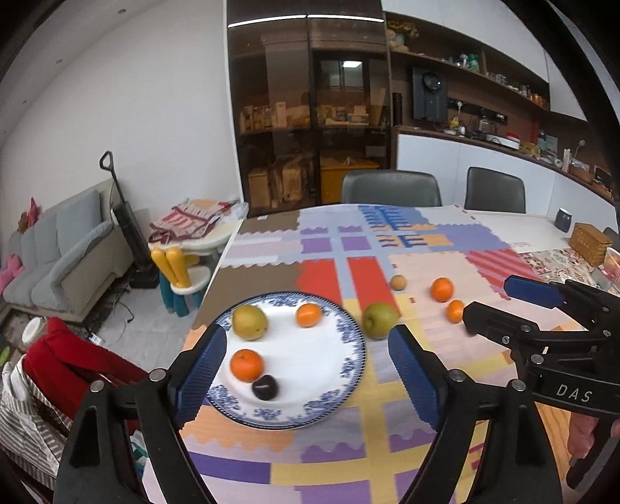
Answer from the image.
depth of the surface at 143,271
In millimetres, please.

1623

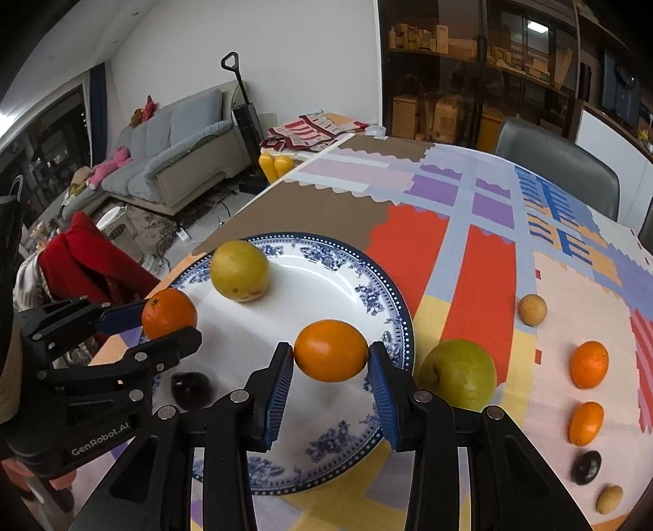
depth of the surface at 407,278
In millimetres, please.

206

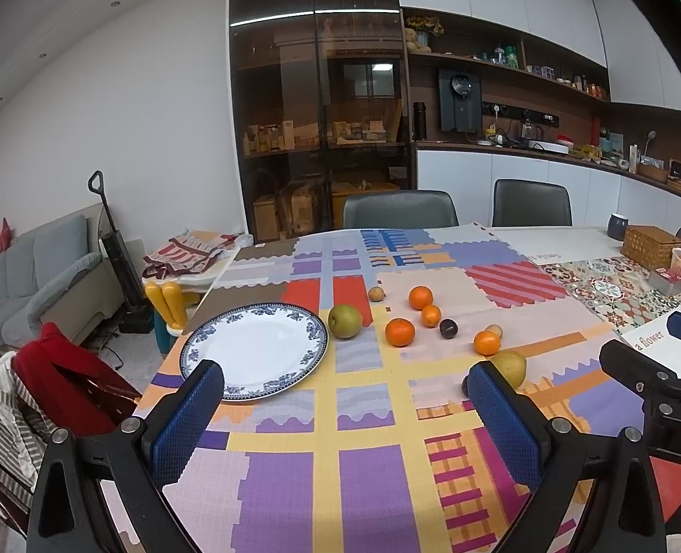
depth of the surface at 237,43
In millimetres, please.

1037

